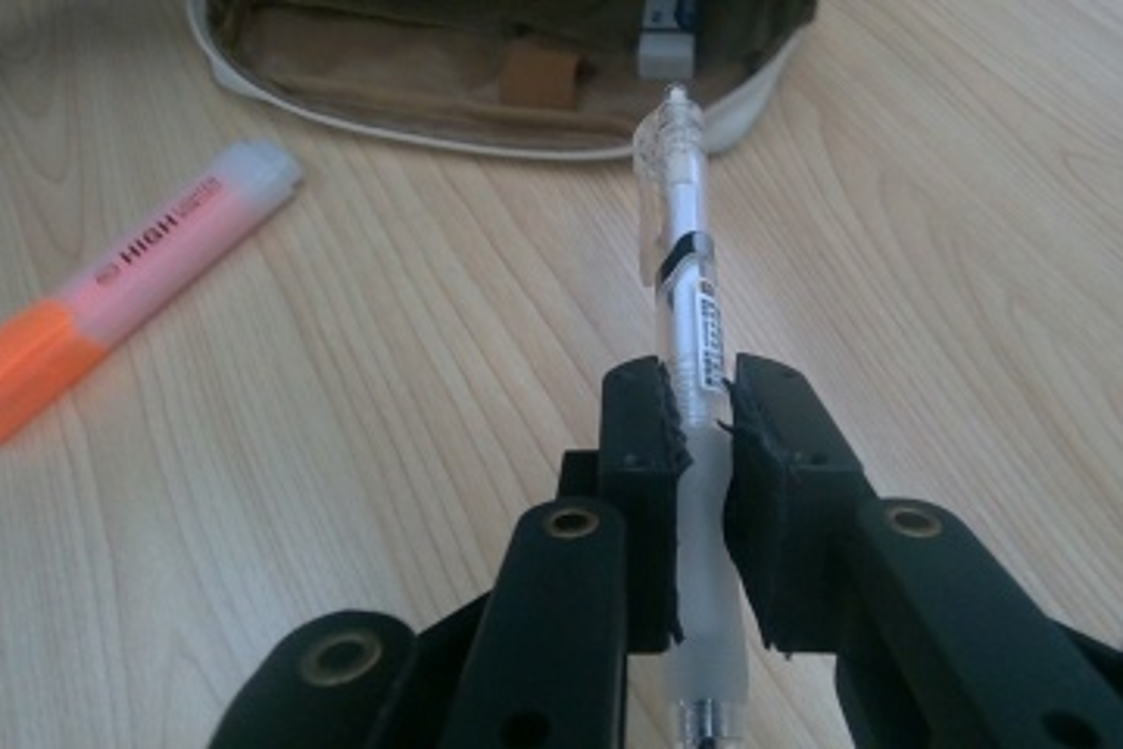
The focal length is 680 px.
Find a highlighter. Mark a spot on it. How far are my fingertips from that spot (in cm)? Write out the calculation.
Where the fingertips would meet: pixel (692, 413), depth ≈ 11.2 cm
Highlighter: pixel (126, 288), depth ≈ 20.2 cm
Forward = object depth - fingertip depth = 20.2 - 11.2 = 9.0 cm
Right of the fingertips ≈ -16.3 cm
Down from the fingertips ≈ -3.2 cm
Total distance = √(forward² + right² + down²) = √(9.0² + (-16.3)² + (-3.2)²) = 18.9 cm
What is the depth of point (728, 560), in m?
0.088
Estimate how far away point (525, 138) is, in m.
0.219
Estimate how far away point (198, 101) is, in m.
0.252
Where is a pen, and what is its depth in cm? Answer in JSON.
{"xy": [687, 263], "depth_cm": 10.7}
